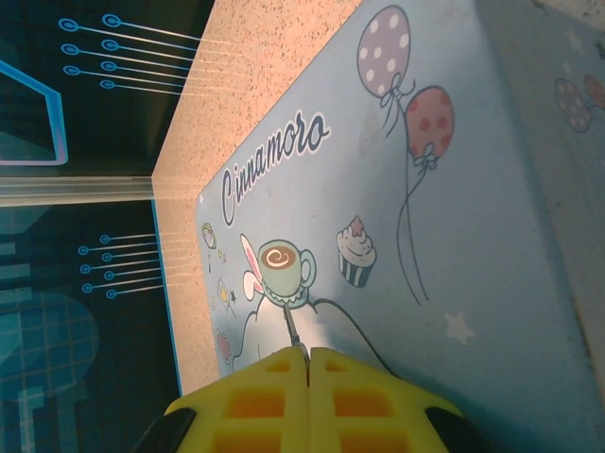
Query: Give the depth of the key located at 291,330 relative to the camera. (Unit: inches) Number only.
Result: 4.7
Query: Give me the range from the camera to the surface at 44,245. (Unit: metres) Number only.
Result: 0.679
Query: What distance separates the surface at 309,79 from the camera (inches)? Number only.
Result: 4.1
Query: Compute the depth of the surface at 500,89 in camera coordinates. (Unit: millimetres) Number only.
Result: 61
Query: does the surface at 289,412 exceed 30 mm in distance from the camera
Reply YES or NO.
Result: YES
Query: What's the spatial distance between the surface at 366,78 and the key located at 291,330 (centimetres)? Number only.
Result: 7.8
